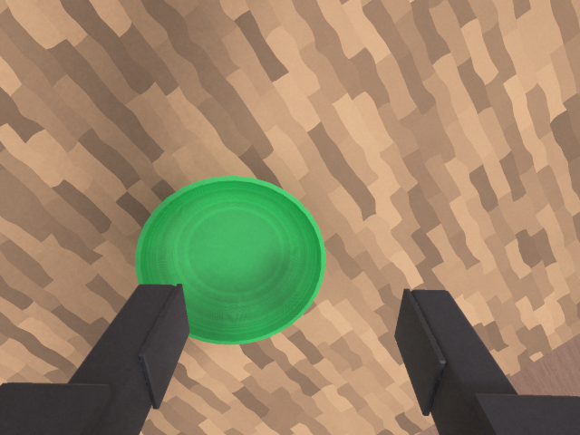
Straight-line distance, point [179, 281] to the bowl located at [234, 257]: 4.3 cm.
Of the two, point [555, 3] and point [540, 197], the farther is point [540, 197].
The distance between the lens and the bowl located at [234, 257] is 24.0 cm.
The distance between the lens and point [448, 76] is 22.2 cm.
Relative to the camera, point [106, 248] sits at a depth of 22.9 cm.
The depth of point [63, 302] is 23.8 cm.
In the real scene, point [448, 76] and point [63, 302] are separated by 32.3 cm, point to point.
The camera sees point [179, 281] at a depth of 23.5 cm.
